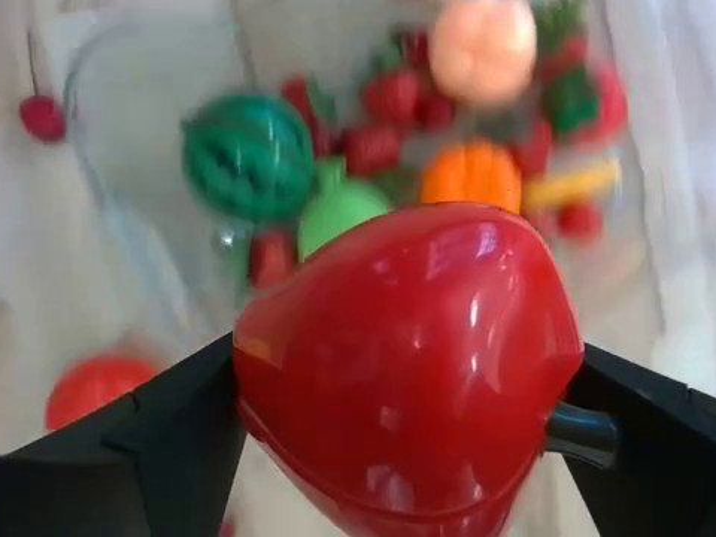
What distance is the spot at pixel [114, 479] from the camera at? 5 centimeters.
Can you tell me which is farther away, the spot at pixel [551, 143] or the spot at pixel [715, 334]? The spot at pixel [715, 334].
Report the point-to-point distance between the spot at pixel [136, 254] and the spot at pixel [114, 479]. 23 centimeters.
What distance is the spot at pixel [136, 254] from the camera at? 26 centimeters.
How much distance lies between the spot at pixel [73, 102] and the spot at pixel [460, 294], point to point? 26 centimeters.
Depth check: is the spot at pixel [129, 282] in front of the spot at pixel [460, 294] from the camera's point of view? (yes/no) No.
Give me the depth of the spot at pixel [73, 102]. 25 centimeters.
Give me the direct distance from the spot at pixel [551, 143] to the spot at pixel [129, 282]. 24 centimeters.
